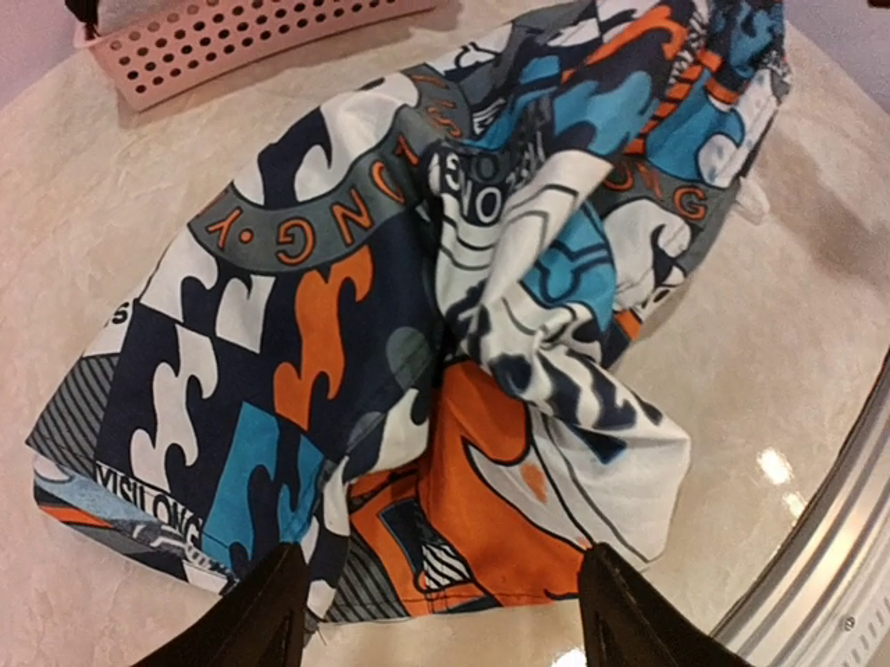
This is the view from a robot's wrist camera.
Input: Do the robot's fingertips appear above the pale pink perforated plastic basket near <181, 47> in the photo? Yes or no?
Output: No.
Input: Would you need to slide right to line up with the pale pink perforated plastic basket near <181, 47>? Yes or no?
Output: No
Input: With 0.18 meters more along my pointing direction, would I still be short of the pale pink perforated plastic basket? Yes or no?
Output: Yes
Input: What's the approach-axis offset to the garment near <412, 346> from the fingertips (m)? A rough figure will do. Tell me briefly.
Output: Still 0.09 meters.
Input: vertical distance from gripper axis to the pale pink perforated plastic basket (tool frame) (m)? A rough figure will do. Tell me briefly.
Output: 0.16 meters up.
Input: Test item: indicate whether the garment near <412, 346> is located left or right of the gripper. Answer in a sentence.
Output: That's left.
